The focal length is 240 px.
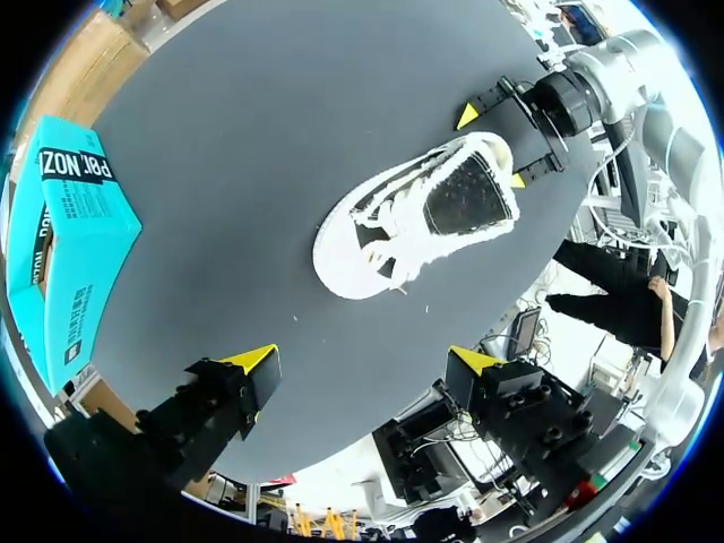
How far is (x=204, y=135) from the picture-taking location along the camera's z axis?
0.641 feet

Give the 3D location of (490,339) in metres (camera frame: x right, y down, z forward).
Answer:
(0.572, 0.336, 0.941)

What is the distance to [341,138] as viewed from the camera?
23.2 centimetres

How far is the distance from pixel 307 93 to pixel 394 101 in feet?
0.334

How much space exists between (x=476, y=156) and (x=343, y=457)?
2017mm

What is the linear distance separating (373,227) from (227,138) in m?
0.191

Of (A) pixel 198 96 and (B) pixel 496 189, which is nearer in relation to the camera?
(B) pixel 496 189

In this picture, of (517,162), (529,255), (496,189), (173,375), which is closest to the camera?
(496,189)

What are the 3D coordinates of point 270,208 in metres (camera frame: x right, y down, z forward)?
(-0.097, -0.060, 0.232)

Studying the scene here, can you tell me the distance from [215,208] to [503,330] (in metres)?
1.120

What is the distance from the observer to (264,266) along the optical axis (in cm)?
24.1

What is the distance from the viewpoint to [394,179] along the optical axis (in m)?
0.211

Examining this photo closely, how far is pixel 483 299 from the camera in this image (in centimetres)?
31.4

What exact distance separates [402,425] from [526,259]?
3.129ft

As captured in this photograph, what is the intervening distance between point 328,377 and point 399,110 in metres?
0.343

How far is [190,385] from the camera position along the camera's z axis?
0.207 ft

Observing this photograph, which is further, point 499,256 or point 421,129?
point 499,256

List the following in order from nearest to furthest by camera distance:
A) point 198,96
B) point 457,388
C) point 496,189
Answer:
point 457,388 → point 496,189 → point 198,96

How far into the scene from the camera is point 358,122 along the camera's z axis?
0.760 feet

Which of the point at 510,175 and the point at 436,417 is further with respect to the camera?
the point at 436,417

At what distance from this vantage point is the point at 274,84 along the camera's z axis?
201 millimetres

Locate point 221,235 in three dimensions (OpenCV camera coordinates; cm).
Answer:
(-15.4, -3.2, 22.4)

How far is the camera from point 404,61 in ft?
0.733
